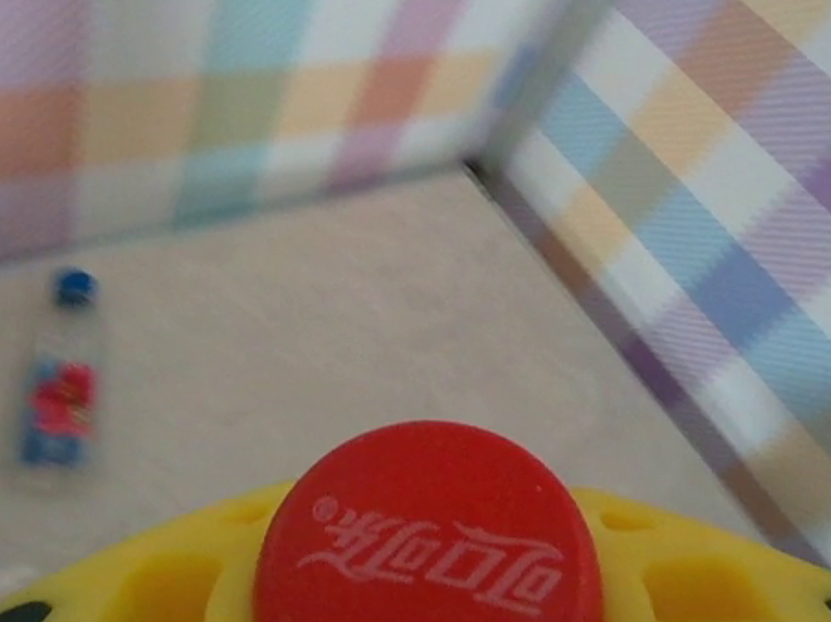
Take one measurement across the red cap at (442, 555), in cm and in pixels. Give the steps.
Real span ≈ 2.9 cm
Edge pixels: (261, 555), (595, 555)
Span in the image = 595 - 261 = 334 px
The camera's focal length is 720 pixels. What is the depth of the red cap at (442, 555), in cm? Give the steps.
Distance = focal length · real span / span in the image = 720 · 2.9 / 334 = 6.3 cm
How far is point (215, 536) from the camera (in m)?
0.07
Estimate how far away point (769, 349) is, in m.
0.74
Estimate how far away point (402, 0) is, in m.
0.64
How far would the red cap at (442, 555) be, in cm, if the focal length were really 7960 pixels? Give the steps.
Distance = focal length · real span / span in the image = 7960 · 2.9 / 334 = 69.1 cm
